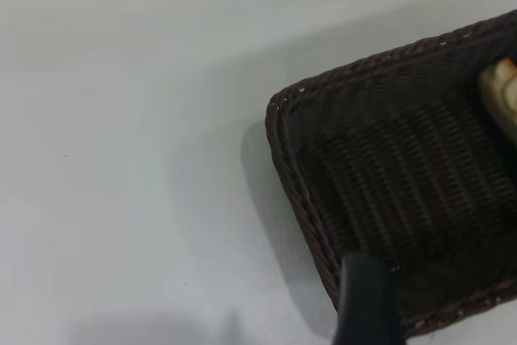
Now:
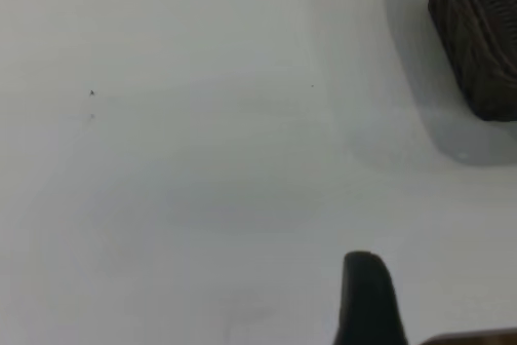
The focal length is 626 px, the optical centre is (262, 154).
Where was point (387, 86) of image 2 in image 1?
[257, 266]
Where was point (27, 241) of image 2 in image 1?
out of view
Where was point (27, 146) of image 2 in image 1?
out of view
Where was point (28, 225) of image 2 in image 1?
out of view
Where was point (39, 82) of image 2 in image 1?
out of view
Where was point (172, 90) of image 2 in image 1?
[44, 318]
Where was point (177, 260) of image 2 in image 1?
out of view
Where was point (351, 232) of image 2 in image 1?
out of view
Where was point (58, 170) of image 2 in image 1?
out of view
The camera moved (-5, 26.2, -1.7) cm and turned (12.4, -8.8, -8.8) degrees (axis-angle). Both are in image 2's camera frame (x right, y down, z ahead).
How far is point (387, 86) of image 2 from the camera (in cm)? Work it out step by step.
In image 1: (257, 266)
Lens distortion: small
Without the rotation = (257, 266) rotated by (-12.4, 8.8, 8.8) degrees = (327, 421)
Disparity in y = 421 - 86 = 335 px
Pixels from centre = 421 - 154 = 267 px
Depth = (focal length * move down - pixels from centre * move ahead) / disparity = (626 * 26.2 - 267 * (-1.7)) / 335 = (16401.2 - (-453.9)) / 335 = 16855.1 / 335 = 50.3 cm
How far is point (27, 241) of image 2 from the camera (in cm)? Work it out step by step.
In image 1: out of view, so can't triangulate
Estimated depth: about 43.4 cm
